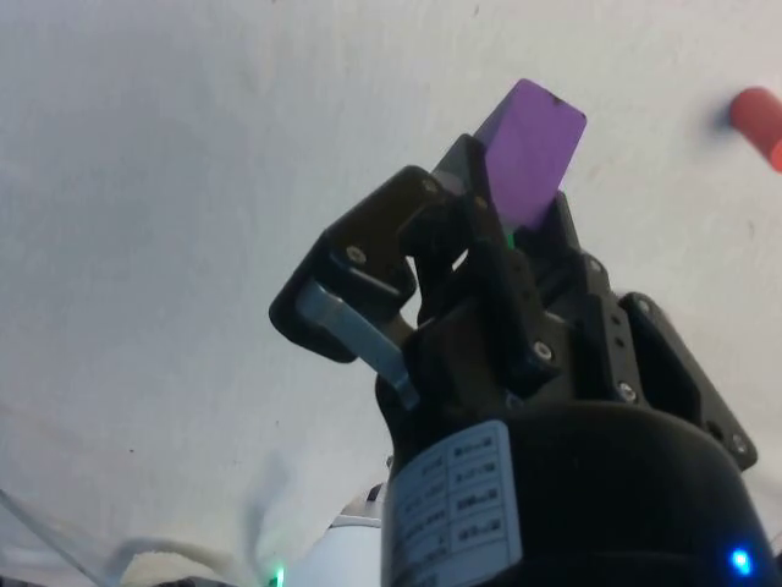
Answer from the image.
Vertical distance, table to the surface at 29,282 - 0 millimeters
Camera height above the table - 438 millimeters
